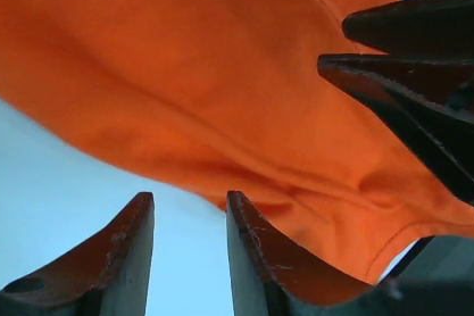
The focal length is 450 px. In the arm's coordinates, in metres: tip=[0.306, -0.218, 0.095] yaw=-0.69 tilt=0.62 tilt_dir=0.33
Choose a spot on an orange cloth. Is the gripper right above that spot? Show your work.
Orange cloth: pixel (152, 15)
Spot straight below the gripper: (135, 135)
Gap right in the image ≈ 0.010 m
Gap up in the image ≈ 0.057 m
Image right, in the arm's axes = (cos(yaw), sin(yaw)) = (cos(-0.69), sin(-0.69)) = (0.771, -0.637)
Image up, in the arm's axes = (-sin(yaw), cos(yaw)) = (0.637, 0.771)
Move = gap right · image right + gap up · image up = 0.010 · (0.771, -0.637) + 0.057 · (0.637, 0.771) = (0.044, 0.038) m
New position = tip + move = (0.306, -0.218) + (0.044, 0.038) = (0.350, -0.180) m
Length of the move = √(0.044² + 0.038²) = 0.058 m
Lined up (within 0.02 m)? 0.058 ≥ 0.02, so no
